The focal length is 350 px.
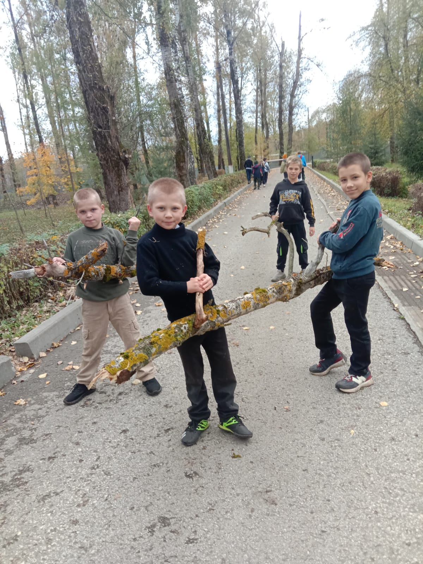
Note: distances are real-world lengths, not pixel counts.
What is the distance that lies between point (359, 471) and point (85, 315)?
2.48 m

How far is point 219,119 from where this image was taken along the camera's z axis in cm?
3033

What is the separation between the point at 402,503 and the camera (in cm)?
200

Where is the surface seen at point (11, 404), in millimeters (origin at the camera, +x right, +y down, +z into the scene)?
(-1929, 1183, 3375)

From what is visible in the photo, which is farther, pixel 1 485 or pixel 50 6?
pixel 50 6

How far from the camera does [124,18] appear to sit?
10102 millimetres

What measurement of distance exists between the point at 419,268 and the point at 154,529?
553 cm

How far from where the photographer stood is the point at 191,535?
6.41ft

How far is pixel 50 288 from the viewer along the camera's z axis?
220 inches

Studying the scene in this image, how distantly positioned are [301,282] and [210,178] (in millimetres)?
16458

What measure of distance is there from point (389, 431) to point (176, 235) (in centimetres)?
210

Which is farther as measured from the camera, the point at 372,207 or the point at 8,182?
the point at 8,182

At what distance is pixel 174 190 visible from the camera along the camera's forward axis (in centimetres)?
224

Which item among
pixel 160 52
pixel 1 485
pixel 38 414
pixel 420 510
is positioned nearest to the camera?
pixel 420 510

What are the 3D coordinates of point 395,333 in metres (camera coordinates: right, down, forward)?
(2.07, 0.58, 3.93)

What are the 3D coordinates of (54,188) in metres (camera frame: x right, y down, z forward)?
(-13.11, -7.81, 29.17)

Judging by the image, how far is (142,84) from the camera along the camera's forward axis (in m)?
18.3

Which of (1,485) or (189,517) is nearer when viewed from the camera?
(189,517)

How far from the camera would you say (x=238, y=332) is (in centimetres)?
437

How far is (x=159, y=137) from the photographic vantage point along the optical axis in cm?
1952

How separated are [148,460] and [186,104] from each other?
50.6 ft

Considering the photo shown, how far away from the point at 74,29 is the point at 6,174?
723 inches

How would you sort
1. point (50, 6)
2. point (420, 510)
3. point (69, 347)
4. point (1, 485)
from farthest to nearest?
point (50, 6), point (69, 347), point (1, 485), point (420, 510)
